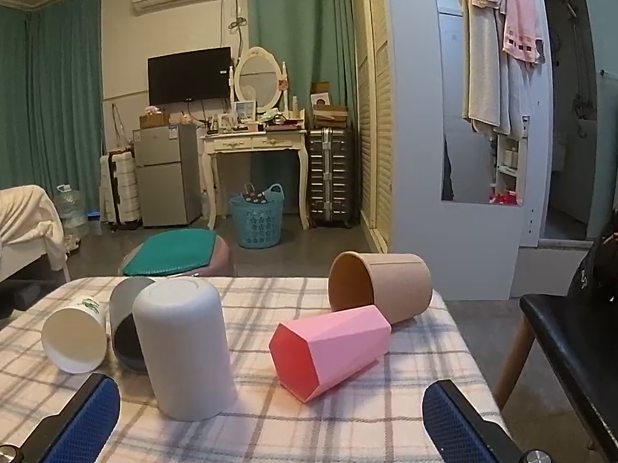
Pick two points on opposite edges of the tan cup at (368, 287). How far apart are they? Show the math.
Real size ≈ 11.6 cm
Endpoints: (328, 286), (432, 289)
Size in the image = √((432 - 328)² + (289 - 286)²) = 104 px
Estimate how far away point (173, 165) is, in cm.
261.2
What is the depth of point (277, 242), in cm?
228.7
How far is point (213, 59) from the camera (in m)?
2.538
